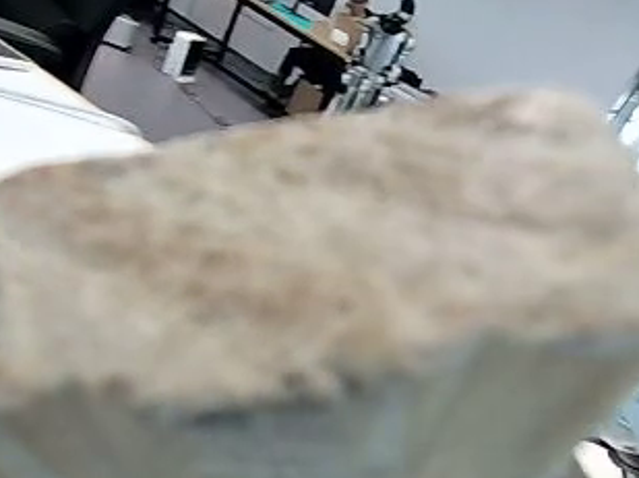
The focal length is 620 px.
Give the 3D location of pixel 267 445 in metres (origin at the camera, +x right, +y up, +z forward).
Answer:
(-0.004, -0.015, 0.044)

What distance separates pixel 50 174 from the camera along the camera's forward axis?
51 millimetres

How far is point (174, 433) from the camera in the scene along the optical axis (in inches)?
1.68

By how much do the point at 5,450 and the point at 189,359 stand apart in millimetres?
17

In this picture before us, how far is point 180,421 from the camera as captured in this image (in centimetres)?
4.2

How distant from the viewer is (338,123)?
5.4 centimetres

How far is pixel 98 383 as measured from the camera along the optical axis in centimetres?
4.1

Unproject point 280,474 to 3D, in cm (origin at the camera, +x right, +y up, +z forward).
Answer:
(-0.3, -1.8, 4.7)

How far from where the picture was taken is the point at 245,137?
0.05 metres

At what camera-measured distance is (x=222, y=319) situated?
0.04m

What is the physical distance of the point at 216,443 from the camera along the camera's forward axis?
4.4cm

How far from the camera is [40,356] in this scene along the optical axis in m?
0.04

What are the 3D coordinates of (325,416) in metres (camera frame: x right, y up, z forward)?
(0.000, -0.012, 0.043)
